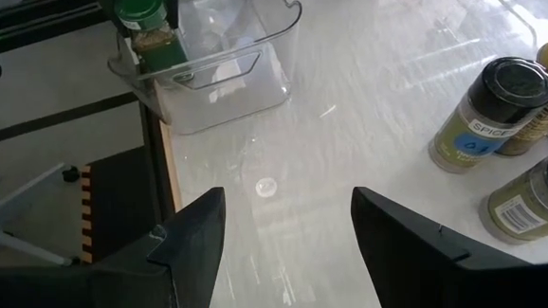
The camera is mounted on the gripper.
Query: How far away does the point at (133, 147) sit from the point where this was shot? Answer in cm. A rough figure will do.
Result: 133 centimeters
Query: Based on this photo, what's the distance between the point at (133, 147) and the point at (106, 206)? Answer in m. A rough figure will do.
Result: 0.27 meters
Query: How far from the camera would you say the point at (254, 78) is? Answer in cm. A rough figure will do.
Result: 29 centimeters
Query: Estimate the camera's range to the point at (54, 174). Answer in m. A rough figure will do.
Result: 1.25 meters
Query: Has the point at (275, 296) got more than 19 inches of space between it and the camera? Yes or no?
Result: no
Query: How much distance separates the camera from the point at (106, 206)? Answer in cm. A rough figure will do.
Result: 121 centimeters
